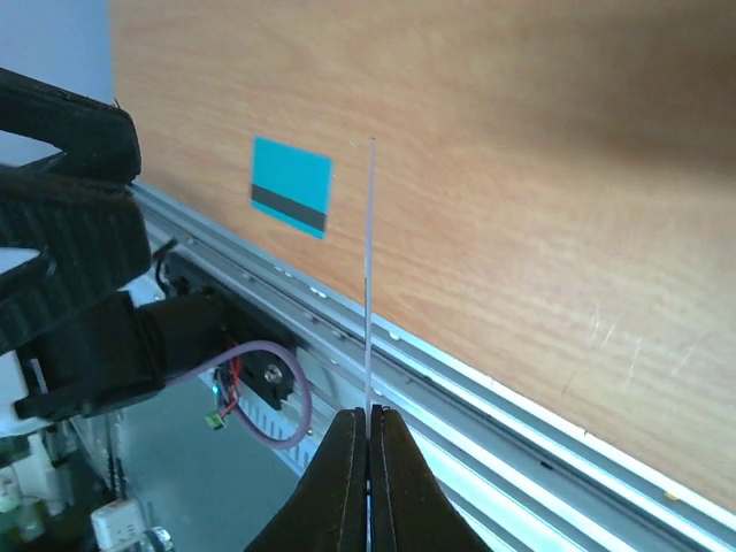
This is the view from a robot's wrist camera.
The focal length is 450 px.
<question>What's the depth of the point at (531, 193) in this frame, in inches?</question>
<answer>Roughly 7.8 inches.</answer>
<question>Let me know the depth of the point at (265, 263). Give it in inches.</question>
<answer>Roughly 13.9 inches.</answer>
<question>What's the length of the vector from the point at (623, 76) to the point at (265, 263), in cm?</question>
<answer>Roughly 26.3 centimetres.</answer>
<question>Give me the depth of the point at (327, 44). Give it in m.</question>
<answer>Roughly 0.263 metres.</answer>
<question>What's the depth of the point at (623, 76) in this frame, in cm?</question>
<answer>Roughly 16.7 centimetres.</answer>
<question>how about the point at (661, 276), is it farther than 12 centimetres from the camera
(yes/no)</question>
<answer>Yes.</answer>
